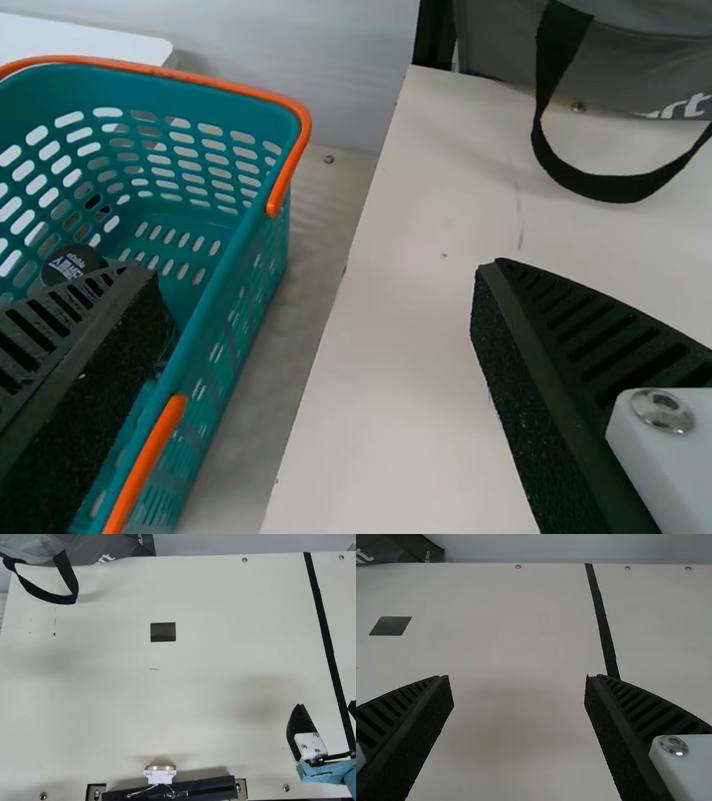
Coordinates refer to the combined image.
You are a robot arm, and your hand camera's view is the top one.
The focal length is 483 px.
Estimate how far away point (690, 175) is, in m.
0.416
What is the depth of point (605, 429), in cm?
7.0
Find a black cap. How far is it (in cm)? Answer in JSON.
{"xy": [72, 263], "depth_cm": 32.7}
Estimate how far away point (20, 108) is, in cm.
40.0
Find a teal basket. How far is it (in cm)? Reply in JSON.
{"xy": [141, 81], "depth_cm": 42.4}
